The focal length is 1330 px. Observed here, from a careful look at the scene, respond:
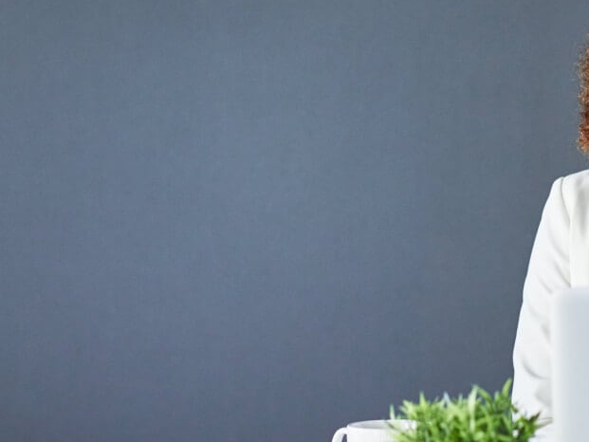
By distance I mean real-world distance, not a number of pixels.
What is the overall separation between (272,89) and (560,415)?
95.6 inches

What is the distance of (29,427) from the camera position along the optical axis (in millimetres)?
3472

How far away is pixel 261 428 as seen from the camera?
341cm

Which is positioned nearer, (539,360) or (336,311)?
(539,360)

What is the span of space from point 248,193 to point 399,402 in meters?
0.66

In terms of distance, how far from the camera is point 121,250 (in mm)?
3464

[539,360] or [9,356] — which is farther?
[9,356]

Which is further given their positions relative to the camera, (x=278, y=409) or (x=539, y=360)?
(x=278, y=409)

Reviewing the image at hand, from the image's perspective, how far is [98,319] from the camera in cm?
346

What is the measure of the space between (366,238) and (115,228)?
0.65 meters

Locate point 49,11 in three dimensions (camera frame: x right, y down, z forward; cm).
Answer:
(-64, -55, 350)

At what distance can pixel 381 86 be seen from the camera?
3.39 m

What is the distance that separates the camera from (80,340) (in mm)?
3463

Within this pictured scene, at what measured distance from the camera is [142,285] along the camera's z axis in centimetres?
346

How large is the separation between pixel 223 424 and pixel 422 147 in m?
0.87

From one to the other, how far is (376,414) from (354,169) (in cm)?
62

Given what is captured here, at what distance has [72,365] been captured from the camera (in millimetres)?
3463

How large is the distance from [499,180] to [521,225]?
0.13 m

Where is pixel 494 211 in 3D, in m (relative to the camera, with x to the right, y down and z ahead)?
(0.51, -0.02, 3.33)

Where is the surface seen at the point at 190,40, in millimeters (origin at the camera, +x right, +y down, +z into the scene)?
(-271, -471, 3459)

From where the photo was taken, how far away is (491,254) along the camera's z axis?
10.9ft
